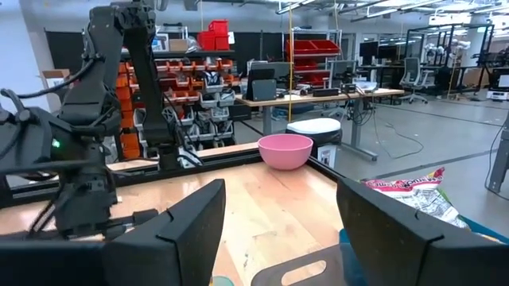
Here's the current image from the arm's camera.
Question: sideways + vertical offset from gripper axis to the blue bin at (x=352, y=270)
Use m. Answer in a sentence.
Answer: Aligning the claw with the blue bin at (x=352, y=270) in the gripper's frame takes 0.104 m right and 0.192 m down.

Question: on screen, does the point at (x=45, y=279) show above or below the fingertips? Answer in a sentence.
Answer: The point at (x=45, y=279) appears below the fingertips in the image.

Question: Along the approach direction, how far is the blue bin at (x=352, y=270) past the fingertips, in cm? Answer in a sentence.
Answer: Moving straight along its axis, the tool tip reaches the level of the blue bin at (x=352, y=270) after 13.6 cm.

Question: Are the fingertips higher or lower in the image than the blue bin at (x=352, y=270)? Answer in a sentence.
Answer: The fingertips are higher in the image.

